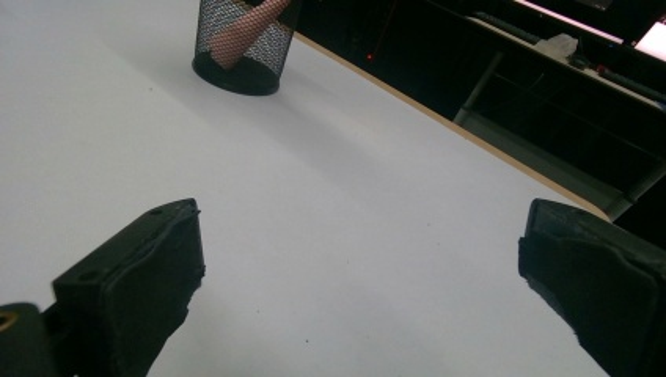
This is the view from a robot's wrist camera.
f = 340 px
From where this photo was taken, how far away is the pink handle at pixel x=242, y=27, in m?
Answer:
That's 0.274 meters.
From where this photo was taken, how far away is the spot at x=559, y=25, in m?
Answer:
That's 1.341 meters.
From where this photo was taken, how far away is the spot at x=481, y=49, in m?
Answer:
That's 1.526 meters.
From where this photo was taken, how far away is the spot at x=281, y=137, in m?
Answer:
That's 0.272 meters.
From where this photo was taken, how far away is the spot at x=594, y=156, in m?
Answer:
That's 1.505 meters.
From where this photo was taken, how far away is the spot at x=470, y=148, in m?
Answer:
That's 0.407 meters.
